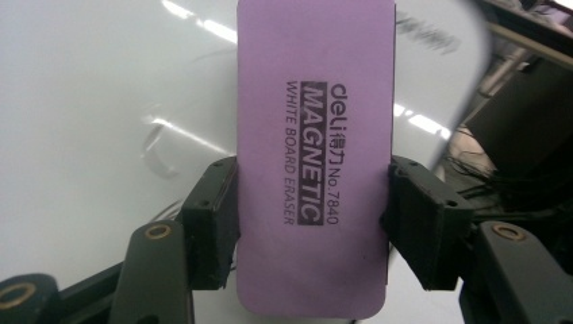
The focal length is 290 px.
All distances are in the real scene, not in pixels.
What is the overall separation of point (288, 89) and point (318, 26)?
21mm

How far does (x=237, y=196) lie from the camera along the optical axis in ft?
0.311

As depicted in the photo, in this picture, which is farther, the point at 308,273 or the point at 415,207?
the point at 308,273

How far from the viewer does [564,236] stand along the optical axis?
3.410ft

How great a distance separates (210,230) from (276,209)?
0.031 metres

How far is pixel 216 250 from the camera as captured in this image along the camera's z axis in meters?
0.072

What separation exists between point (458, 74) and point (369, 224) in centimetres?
7.3

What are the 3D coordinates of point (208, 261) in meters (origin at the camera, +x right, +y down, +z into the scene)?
(-0.019, 0.025, 0.072)

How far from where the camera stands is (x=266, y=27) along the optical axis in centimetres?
9.1

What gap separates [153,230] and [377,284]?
2.92 inches

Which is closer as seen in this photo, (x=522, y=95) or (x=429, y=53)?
(x=429, y=53)

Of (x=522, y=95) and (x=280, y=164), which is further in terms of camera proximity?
(x=522, y=95)

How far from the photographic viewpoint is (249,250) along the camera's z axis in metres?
0.101

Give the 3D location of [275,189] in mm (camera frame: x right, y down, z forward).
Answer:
(-4, 9, 96)

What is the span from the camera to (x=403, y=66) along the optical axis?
119 millimetres

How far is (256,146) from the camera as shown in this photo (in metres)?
0.095

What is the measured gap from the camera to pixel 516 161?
1384 millimetres

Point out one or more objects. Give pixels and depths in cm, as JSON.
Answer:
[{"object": "purple eraser", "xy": [314, 162], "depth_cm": 9.4}]
